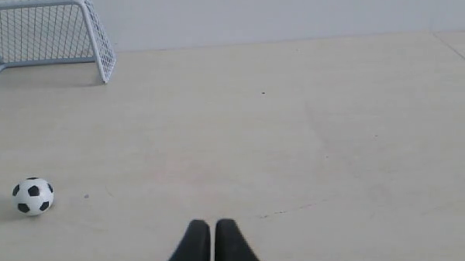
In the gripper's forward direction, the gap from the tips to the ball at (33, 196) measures 20.9 centimeters.
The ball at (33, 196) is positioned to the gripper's left.
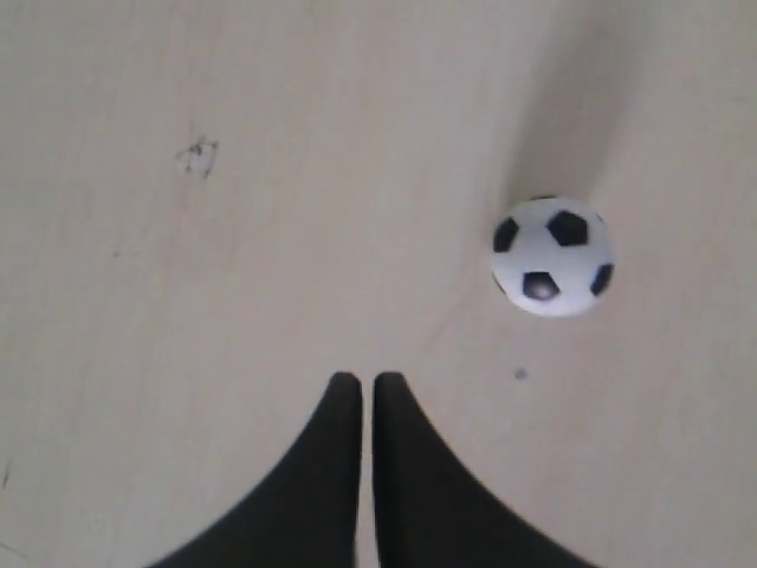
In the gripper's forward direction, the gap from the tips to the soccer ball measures 4.7 centimeters.
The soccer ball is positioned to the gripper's right.
